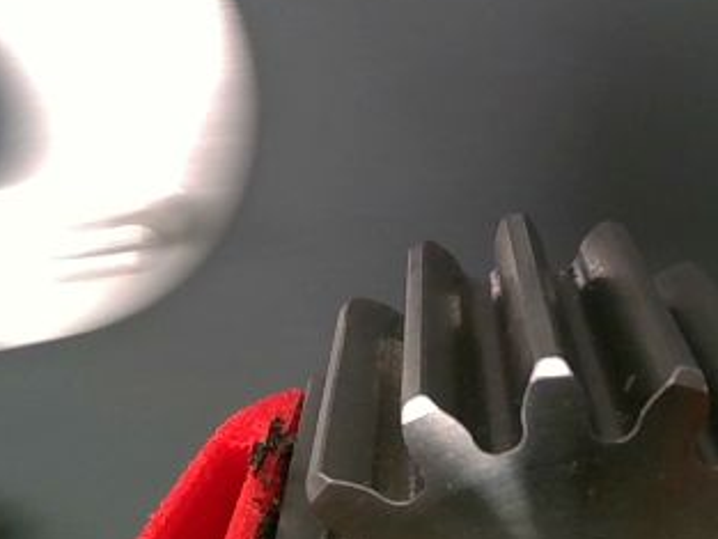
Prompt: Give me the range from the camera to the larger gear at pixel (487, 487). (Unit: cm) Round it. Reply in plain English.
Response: The range from the camera to the larger gear at pixel (487, 487) is 7 cm.

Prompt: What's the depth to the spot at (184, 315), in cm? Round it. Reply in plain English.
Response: Looking through the camera, the spot at (184, 315) is about 25 cm away.

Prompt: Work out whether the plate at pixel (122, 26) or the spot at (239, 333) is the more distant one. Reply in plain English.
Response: When the plate at pixel (122, 26) and the spot at (239, 333) are compared by camera distance, the farther is the spot at (239, 333).

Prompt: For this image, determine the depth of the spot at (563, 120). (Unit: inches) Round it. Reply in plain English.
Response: Along the camera's viewing axis, the spot at (563, 120) is 9 in out.

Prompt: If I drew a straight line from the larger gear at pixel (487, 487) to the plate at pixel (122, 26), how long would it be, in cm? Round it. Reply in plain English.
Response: Measured point to point, the larger gear at pixel (487, 487) and the plate at pixel (122, 26) are 17 cm apart.

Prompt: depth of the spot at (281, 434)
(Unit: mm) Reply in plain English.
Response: The spot at (281, 434) has a depth from the camera of 85 mm.

